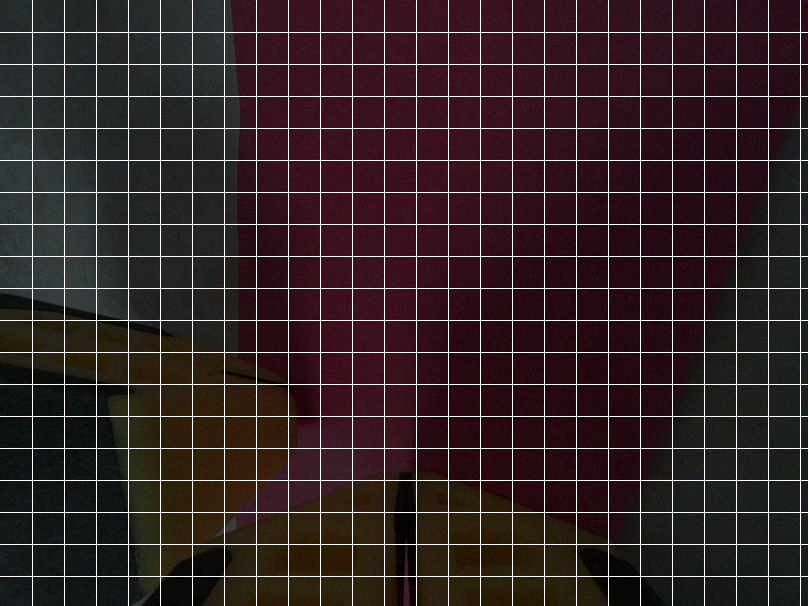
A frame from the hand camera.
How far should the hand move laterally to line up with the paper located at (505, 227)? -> right by 1.4 cm
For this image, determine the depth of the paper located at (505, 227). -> 7.3 cm
